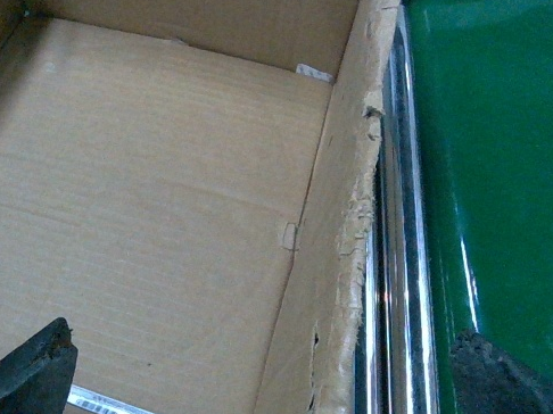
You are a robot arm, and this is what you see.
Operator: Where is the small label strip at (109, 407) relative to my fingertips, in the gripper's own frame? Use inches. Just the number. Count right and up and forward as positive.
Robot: [-3.0, -6.4, 4.3]
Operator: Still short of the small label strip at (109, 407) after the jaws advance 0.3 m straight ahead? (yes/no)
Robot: No
